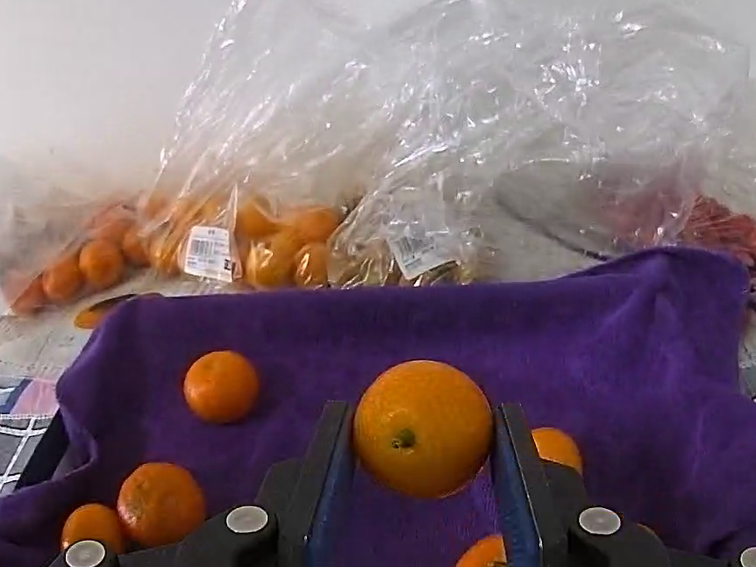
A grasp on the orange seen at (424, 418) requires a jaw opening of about 29 mm.
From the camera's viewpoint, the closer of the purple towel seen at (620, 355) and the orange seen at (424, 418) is the orange.
